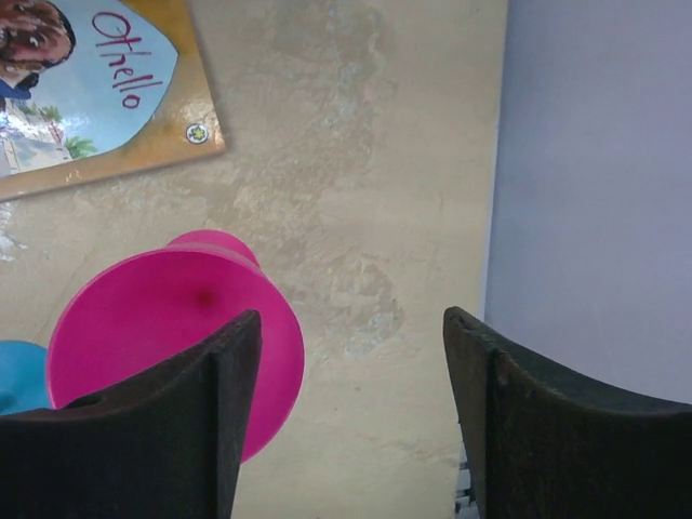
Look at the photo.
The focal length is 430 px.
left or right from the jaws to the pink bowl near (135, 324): left
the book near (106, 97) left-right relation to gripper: left
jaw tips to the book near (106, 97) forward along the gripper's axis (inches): 6
